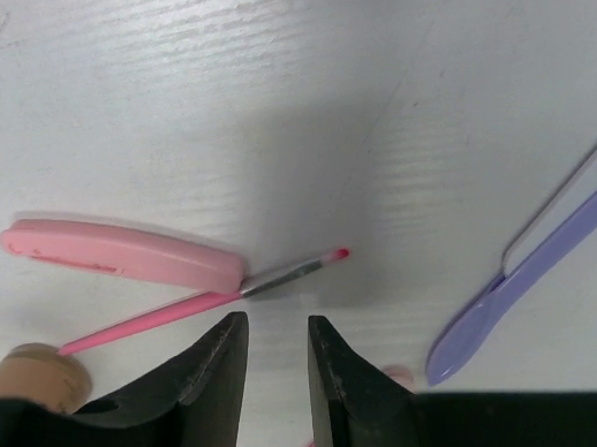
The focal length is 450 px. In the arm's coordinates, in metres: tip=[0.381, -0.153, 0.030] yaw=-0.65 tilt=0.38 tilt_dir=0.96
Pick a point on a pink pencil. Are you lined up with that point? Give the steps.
Pink pencil: at (258, 283)
Spot straight below the gripper: (278, 308)
Offset right in the picture ≈ -0.006 m
Offset up in the picture ≈ 0.010 m
Picture right, in the arm's axes = (cos(yaw), sin(yaw)) = (cos(-0.65), sin(-0.65)) = (0.796, -0.605)
Picture up, in the arm's axes = (-sin(yaw), cos(yaw)) = (0.605, 0.796)
Move = offset right × picture right + offset up × picture up = -0.006 × (0.796, -0.605) + 0.010 × (0.605, 0.796) = (0.001, 0.012) m
New position = tip + move = (0.381, -0.153) + (0.001, 0.012) = (0.382, -0.141) m
Distance to move = √(0.001² + 0.012²) = 0.012 m
Lined up (within 0.02 m)? 0.012 < 0.02, so yes
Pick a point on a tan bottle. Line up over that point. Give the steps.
Tan bottle: at (40, 376)
Spot straight below the gripper: (278, 308)
Offset right in the picture ≈ -0.086 m
Offset up in the picture ≈ -0.025 m
Picture right, in the arm's axes = (cos(yaw), sin(yaw)) = (cos(-0.65), sin(-0.65)) = (0.796, -0.605)
Picture up, in the arm's axes = (-sin(yaw), cos(yaw)) = (0.605, 0.796)
Move = offset right × picture right + offset up × picture up = -0.086 × (0.796, -0.605) + (-0.025) × (0.605, 0.796) = (-0.084, 0.032) m
New position = tip + move = (0.381, -0.153) + (-0.084, 0.032) = (0.297, -0.121) m
Distance to move = √((-0.084)² + 0.032²) = 0.090 m
Lined up to begin with (within 0.02 m)? 0.090 ≥ 0.02, so no
